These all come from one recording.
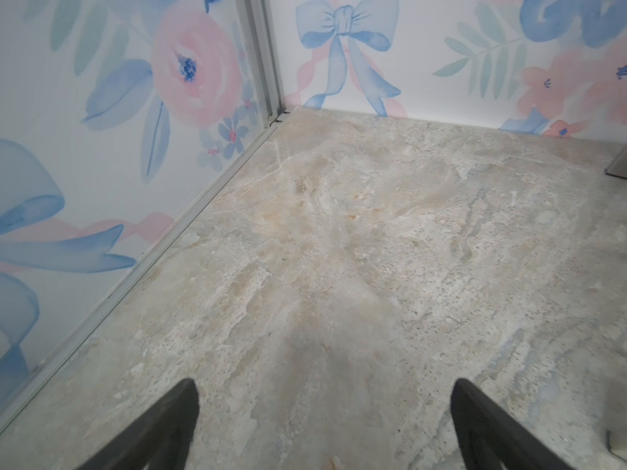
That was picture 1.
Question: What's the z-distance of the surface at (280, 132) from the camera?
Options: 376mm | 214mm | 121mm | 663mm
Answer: 376mm

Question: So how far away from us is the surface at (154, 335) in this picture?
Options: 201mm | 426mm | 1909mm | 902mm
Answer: 201mm

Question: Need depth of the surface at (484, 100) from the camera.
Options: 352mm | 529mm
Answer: 352mm

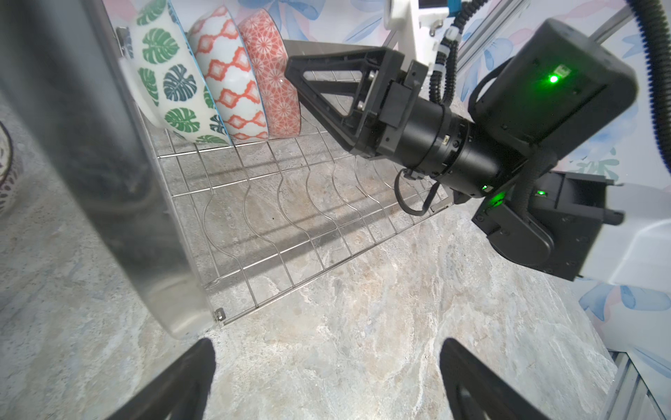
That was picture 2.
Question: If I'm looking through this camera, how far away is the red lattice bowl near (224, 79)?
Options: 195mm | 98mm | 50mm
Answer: 195mm

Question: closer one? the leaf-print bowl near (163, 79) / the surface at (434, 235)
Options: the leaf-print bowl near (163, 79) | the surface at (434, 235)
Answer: the leaf-print bowl near (163, 79)

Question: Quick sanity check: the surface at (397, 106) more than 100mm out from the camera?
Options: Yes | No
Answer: Yes

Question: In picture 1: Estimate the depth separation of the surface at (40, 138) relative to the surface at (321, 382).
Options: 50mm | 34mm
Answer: 50mm

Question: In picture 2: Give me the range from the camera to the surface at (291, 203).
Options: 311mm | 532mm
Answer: 311mm

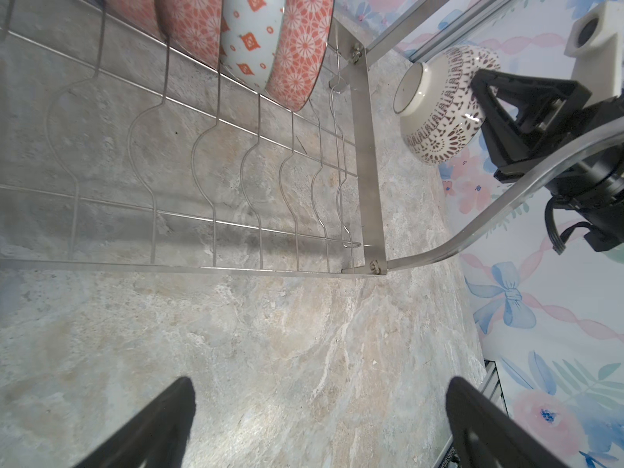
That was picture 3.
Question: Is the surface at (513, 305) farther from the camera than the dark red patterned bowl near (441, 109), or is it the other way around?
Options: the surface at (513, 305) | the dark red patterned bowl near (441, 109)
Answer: the surface at (513, 305)

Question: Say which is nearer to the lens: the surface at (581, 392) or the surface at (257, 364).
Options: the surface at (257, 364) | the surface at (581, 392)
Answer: the surface at (257, 364)

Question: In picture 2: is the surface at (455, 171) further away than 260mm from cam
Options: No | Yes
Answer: No

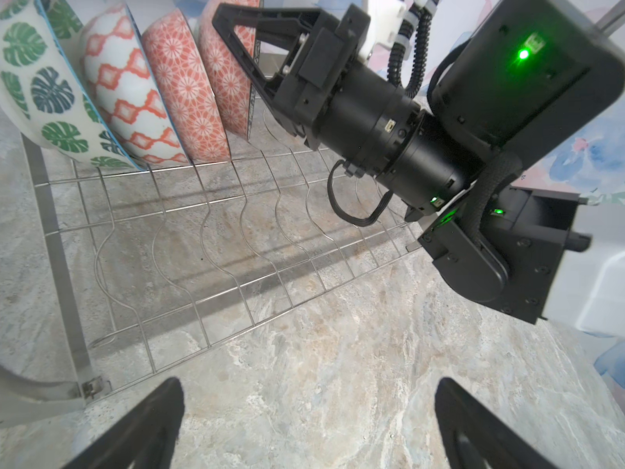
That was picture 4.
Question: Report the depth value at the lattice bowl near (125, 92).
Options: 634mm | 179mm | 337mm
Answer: 179mm

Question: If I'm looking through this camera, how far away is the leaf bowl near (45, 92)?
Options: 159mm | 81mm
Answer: 159mm

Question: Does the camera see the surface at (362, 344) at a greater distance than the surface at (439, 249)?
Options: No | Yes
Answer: Yes

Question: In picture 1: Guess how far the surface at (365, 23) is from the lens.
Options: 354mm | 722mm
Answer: 354mm

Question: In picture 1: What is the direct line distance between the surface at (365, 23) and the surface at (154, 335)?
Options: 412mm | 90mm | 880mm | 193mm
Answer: 412mm

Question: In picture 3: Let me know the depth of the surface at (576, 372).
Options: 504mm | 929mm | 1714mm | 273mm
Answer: 504mm

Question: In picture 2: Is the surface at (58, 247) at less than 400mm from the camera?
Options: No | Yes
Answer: Yes

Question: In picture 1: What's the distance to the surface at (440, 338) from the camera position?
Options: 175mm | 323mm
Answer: 175mm

